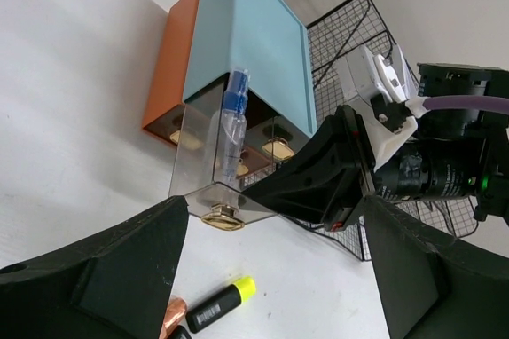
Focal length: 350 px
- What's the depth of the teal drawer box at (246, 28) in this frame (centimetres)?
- 39.1 cm
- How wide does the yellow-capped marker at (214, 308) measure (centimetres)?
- 2.6 cm
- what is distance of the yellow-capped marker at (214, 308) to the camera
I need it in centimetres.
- 38.5 cm
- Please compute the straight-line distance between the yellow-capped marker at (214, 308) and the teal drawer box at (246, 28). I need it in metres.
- 0.315 m
